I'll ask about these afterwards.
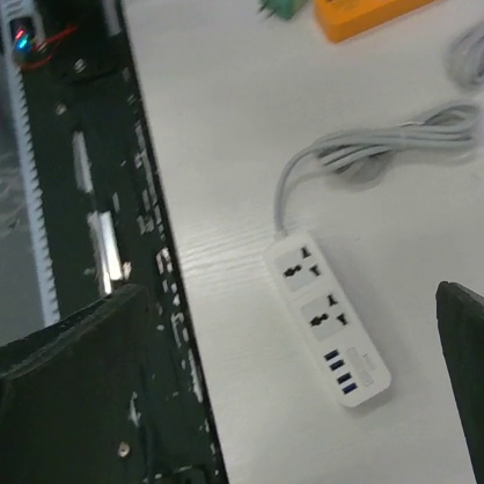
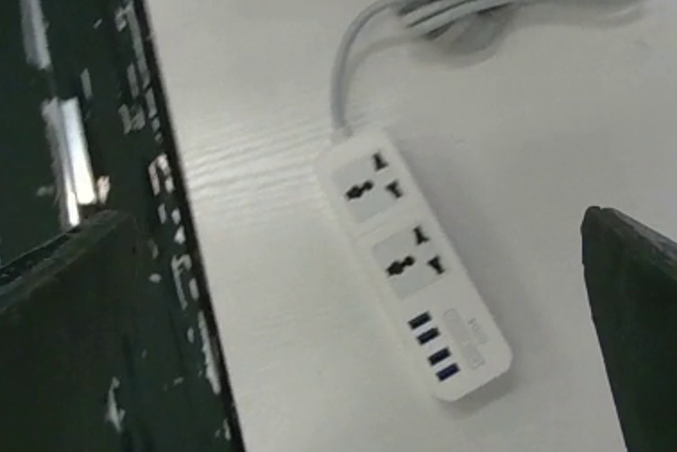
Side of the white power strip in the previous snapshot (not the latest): right.
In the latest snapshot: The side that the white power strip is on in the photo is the right.
